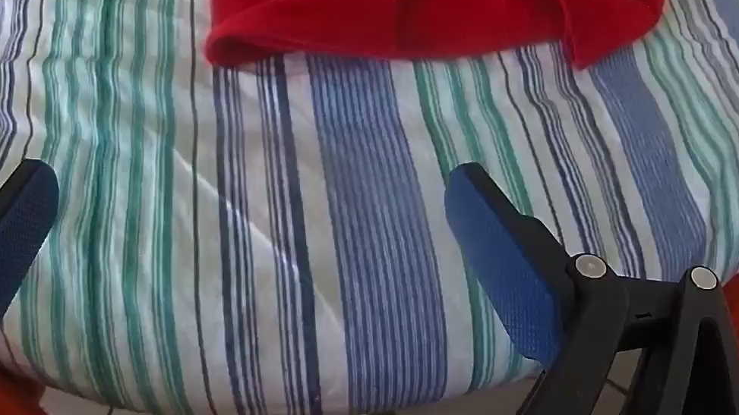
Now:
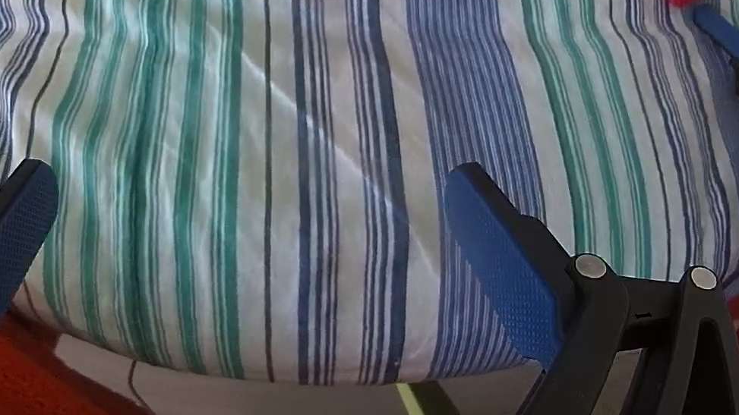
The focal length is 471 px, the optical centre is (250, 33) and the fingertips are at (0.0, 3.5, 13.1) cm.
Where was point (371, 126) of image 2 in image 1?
[279, 206]
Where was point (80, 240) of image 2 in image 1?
[49, 305]
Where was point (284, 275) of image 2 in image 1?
[213, 329]
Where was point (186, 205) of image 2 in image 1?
[132, 274]
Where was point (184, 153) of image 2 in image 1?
[128, 233]
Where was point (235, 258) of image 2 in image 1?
[173, 315]
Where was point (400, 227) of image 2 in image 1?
[305, 287]
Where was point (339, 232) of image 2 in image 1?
[255, 293]
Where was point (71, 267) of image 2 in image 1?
[43, 327]
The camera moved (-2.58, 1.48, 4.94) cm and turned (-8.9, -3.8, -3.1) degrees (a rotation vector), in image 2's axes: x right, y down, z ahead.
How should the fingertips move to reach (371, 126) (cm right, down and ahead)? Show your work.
Same point in image 1: (279, 206)
Lens distortion: small
With the camera's turn undone = (279, 206) rotated by (8.9, 3.8, 3.1) degrees = (301, 130)
Disparity in x = 301 − 371 = -70 px
Pixels from centre = 301 − 250 = 51 px
Depth = (focal length × move right − pixels from centre × move ahead) ÷ disparity = (471 × (-2.58) − 51 × 4.94) ÷ (-70) = (-1215.18 − 251.94) ÷ (-70) = -1467.12 ÷ (-70) = 21.0 cm
Right of the camera ≈ 5.6 cm
Down from the camera ≈ 4.3 cm
Offset = (right, down, depth) − fingertips = (5.6, 4.3, 21.0) − (0.0, 3.5, 13.1) = (5.6, 0.8, 7.9) cm
Between the fingers? no
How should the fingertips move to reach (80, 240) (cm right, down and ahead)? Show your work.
Same point in image 1: (49, 305)
Lens distortion: too large to triangulate
Depth ≈ 19.4 cm
Right of the camera ≈ -7.9 cm
Down from the camera ≈ 9.7 cm
Offset = (right, down, depth) − fingertips = (-7.9, 9.7, 19.4) − (0.0, 3.5, 13.1) = (-7.9, 6.2, 6.3) cm
Between the fingers? no
